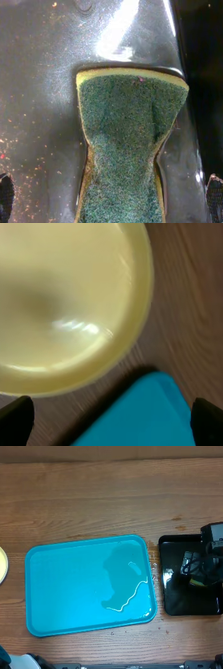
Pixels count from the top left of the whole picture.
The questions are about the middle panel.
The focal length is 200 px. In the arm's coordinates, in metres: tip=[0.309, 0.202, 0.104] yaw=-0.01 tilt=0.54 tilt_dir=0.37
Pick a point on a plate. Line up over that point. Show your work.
Plate: pixel (25, 303)
Spot straight below the gripper: (53, 342)
Offset right in the image ≈ -0.021 m
Offset up in the image ≈ 0.038 m
Image right, in the arm's axes = (cos(yaw), sin(yaw)) = (cos(-0.01), sin(-0.01)) = (1.000, -0.010)
Image up, in the arm's axes = (-sin(yaw), cos(yaw)) = (0.010, 1.000)
Move = offset right × image right + offset up × image up = -0.021 × (1.000, -0.010) + 0.038 × (0.010, 1.000) = (-0.021, 0.038) m
New position = tip + move = (0.309, 0.202) + (-0.021, 0.038) = (0.288, 0.240) m
Distance to move = √((-0.021)² + 0.038²) = 0.043 m
Lined up to begin with (within 0.02 m)? 0.043 ≥ 0.02, so no
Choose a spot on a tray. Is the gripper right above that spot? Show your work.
Tray: pixel (145, 415)
Spot straight below the gripper: (53, 342)
Offset right in the image ≈ 0.119 m
Offset up in the image ≈ -0.122 m
Image right, in the arm's axes = (cos(yaw), sin(yaw)) = (cos(-0.01), sin(-0.01)) = (1.000, -0.010)
Image up, in the arm's axes = (-sin(yaw), cos(yaw)) = (0.010, 1.000)
Move = offset right × image right + offset up × image up = 0.119 × (1.000, -0.010) + (-0.122) × (0.010, 1.000) = (0.118, -0.123) m
New position = tip + move = (0.309, 0.202) + (0.118, -0.123) = (0.427, 0.079) m
Distance to move = √(0.118² + (-0.123)²) = 0.170 m
Lined up (within 0.02 m)? 0.170 ≥ 0.02, so no
